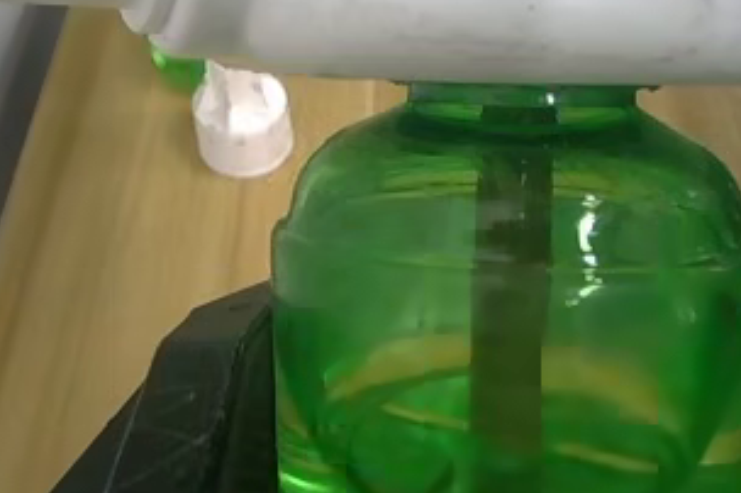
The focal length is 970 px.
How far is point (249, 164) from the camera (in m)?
0.279
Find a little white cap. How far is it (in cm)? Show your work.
Pixel: (237, 106)
Opposite edges: (193, 119), (288, 119)
Size in the image = 288 - 193 = 95 px
Physical size ~ 2.7 cm
Depth = focal length * physical size / size in the image = 970 * 2.7 / 95 = 27.6 cm
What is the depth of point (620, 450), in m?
0.073
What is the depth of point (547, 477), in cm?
7.3
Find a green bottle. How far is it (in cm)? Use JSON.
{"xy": [517, 277], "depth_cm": 7.1}
